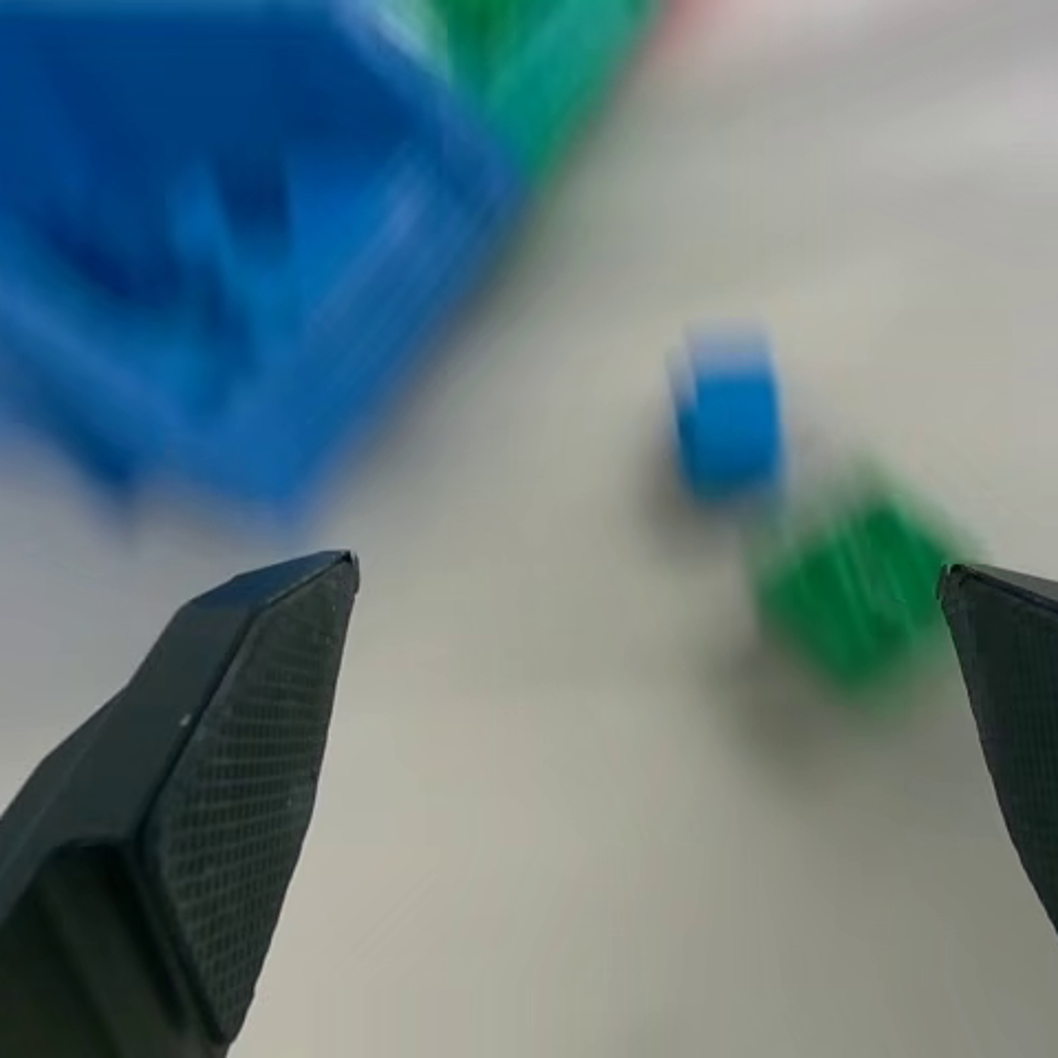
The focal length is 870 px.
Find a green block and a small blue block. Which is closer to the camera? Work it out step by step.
Green block: pixel (845, 578), depth: about 16.5 cm
Small blue block: pixel (728, 397), depth: about 19.7 cm
Depths: 16.5 < 19.7
Closer: green block
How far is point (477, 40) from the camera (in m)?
0.22
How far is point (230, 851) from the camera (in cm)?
6.6
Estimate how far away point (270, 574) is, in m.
0.09
